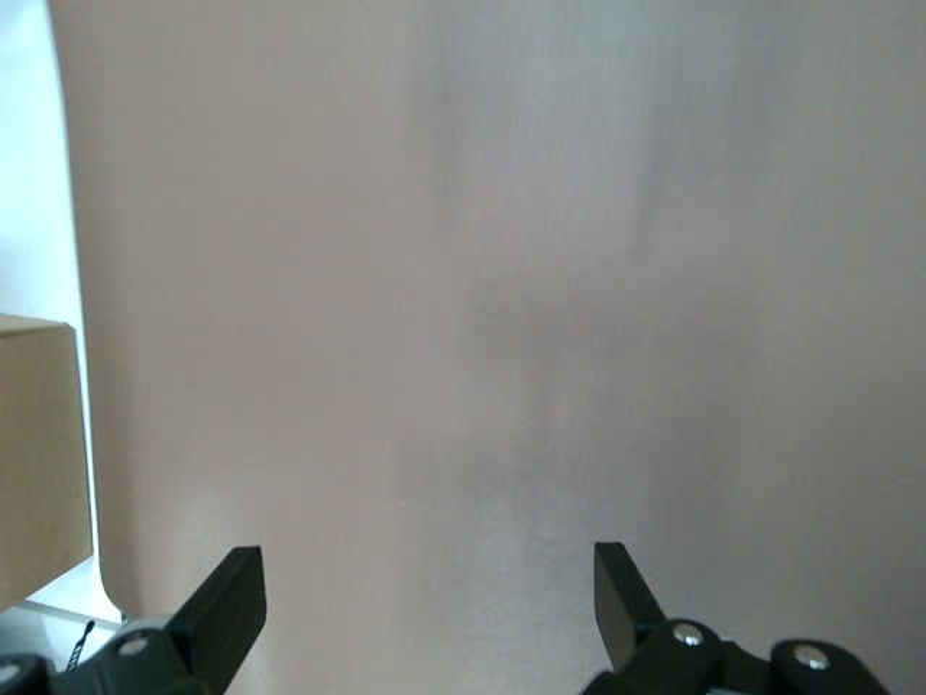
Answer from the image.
<question>How far is the tan box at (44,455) from the end of the gripper fingers? In cm, please. Roughly is fine. Just the number.</question>
<answer>29</answer>
